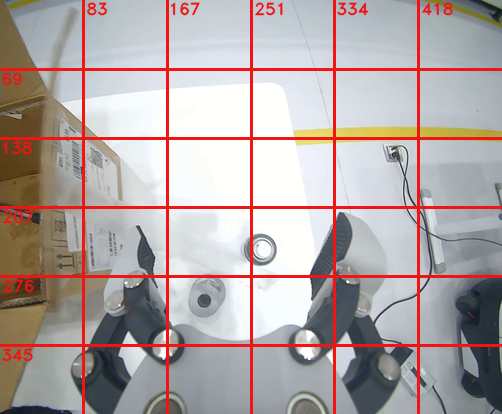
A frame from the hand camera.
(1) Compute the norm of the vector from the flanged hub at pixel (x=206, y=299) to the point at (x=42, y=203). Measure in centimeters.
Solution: approximately 21.9 cm
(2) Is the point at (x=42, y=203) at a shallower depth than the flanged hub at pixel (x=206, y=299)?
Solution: yes
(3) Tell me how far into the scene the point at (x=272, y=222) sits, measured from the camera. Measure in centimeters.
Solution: approximately 35.5 cm
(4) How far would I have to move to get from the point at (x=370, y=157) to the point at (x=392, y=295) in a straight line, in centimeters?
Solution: approximately 76.2 cm
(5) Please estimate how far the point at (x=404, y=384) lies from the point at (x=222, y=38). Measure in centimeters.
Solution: approximately 216.9 cm
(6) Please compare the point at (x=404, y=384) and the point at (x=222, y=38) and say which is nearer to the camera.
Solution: the point at (x=404, y=384)
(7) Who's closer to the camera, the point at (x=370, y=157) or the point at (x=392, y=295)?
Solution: the point at (x=392, y=295)
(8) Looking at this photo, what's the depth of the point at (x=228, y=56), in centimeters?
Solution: approximately 118.5 cm
